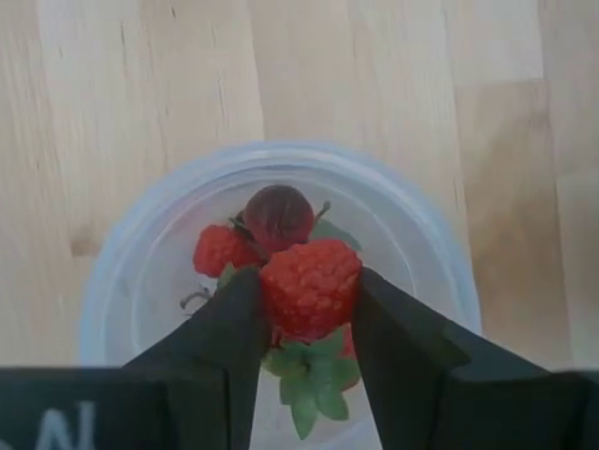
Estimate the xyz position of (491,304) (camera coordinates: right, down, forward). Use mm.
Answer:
(93, 38, 203)

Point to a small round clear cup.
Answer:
[129,270]

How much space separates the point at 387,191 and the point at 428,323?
42mm

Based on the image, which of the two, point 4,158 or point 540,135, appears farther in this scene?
point 540,135

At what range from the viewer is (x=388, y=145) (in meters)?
0.194

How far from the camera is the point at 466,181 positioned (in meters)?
0.200

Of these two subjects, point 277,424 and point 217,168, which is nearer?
point 217,168

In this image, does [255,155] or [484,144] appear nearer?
[255,155]

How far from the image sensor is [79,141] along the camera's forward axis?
17.3cm

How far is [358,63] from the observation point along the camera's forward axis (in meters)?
0.190

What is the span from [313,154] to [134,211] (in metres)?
0.048

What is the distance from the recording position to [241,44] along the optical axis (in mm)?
182

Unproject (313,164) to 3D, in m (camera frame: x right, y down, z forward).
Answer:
(0.003, -0.015, 0.104)

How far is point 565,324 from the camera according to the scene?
20.9 centimetres

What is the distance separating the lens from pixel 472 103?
0.653 feet

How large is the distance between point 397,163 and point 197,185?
0.119m

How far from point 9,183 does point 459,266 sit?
0.182 metres

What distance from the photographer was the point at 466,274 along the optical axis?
113mm
